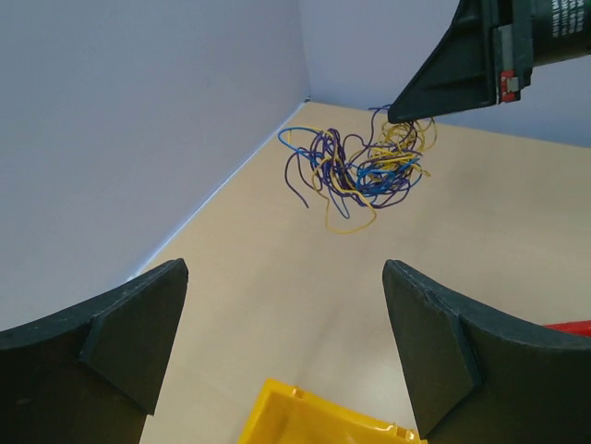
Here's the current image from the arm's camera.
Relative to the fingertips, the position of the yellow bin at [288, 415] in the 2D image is lower.
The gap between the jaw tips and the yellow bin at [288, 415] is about 0.265 metres.
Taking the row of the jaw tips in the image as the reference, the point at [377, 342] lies below it.
